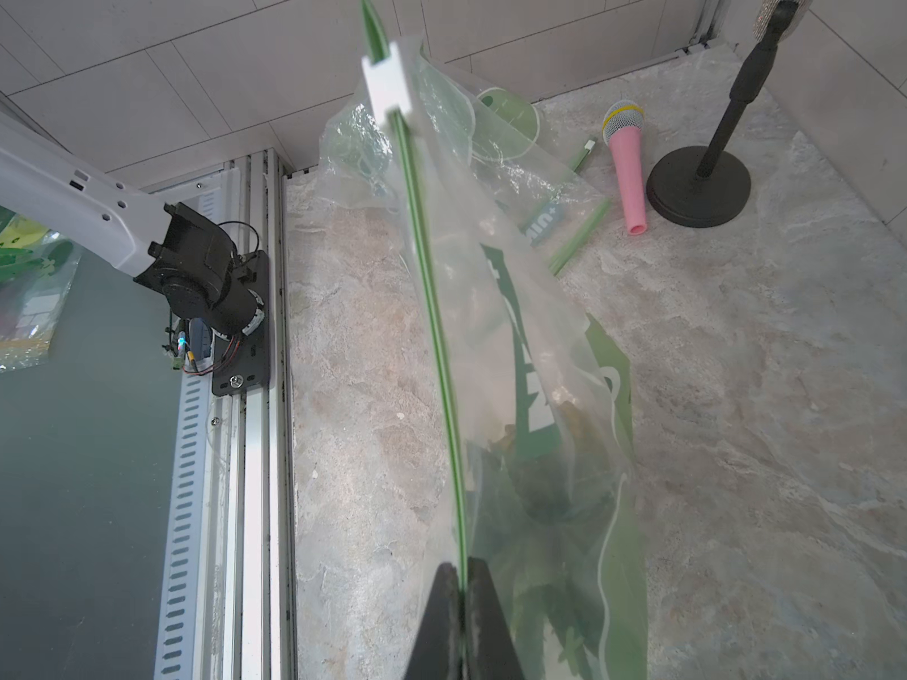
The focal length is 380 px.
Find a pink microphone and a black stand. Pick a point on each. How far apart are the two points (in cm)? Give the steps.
Pink microphone: at (628, 170), depth ≈ 48.3 cm
Black stand: at (696, 188), depth ≈ 47.6 cm
Gap across the image ≈ 8.6 cm
Depth gap = 48.3 − 47.6 = 0.7 cm
Distance = √(gap across the image² + depth gap²) = √(8.6² + 0.7²) = 8.6 cm
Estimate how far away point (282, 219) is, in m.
0.602
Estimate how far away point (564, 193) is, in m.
0.510
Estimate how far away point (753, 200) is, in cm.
47.8
